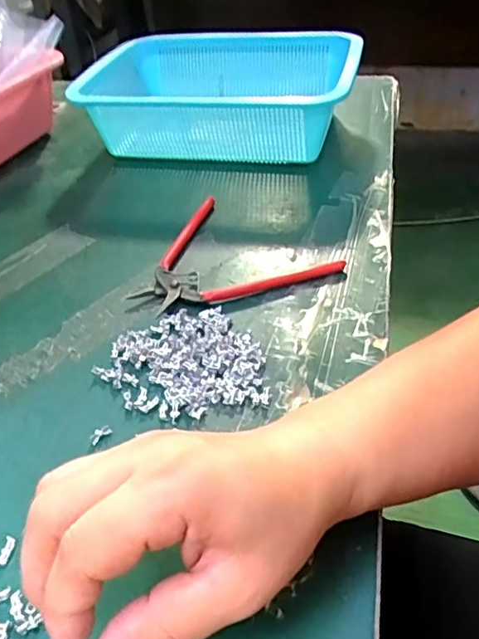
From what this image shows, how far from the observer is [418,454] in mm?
247

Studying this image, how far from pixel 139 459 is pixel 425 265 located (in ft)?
5.13

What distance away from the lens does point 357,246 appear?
43.4 cm

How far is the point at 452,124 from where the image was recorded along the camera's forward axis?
2.41 meters

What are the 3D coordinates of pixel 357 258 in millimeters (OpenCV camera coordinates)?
(86, -45, 419)

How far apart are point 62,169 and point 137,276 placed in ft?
0.70

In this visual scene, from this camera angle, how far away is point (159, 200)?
0.51 m

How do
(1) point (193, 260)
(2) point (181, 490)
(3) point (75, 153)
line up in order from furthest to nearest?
(3) point (75, 153)
(1) point (193, 260)
(2) point (181, 490)

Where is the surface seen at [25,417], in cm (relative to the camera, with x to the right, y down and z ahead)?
(-12.5, 5.7, 33.5)

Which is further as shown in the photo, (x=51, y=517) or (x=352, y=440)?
(x=352, y=440)

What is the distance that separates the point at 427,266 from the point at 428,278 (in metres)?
0.07

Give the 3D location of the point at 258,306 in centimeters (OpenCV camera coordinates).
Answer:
(1.3, -0.9, 39.0)

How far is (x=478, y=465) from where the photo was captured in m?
0.27

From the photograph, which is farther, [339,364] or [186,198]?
[186,198]

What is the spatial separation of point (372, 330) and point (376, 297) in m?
0.03

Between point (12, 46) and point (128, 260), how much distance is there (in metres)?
0.31

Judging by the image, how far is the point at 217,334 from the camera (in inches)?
14.43

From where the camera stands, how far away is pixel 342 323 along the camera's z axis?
14.66 inches

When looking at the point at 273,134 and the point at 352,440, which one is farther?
the point at 273,134

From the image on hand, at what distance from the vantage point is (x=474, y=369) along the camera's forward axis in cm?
27.9

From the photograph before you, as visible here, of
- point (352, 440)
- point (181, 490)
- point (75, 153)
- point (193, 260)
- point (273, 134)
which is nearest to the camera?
point (181, 490)

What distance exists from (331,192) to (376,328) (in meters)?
0.17

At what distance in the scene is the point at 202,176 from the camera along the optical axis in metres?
0.53
